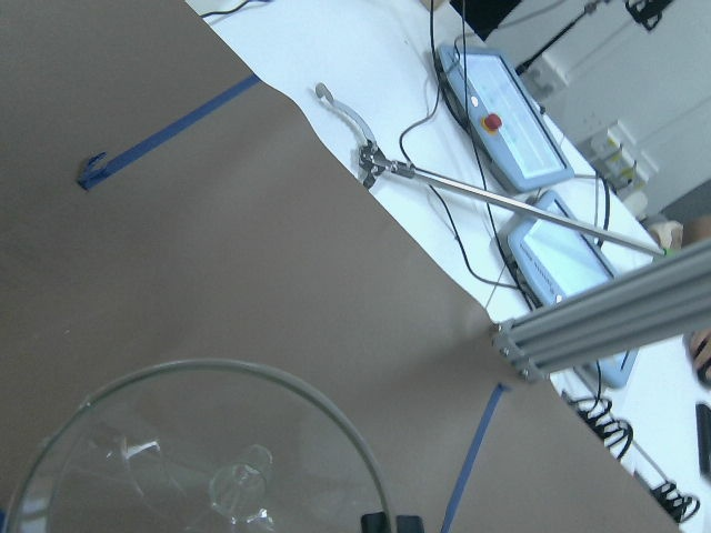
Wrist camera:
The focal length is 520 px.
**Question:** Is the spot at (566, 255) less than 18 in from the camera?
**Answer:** no

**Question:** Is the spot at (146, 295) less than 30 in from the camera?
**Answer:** yes

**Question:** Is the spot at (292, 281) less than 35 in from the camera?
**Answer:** yes

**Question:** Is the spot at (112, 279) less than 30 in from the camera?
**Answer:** yes

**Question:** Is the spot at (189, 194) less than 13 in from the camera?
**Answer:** no

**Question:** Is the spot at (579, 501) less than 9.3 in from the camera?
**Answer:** no

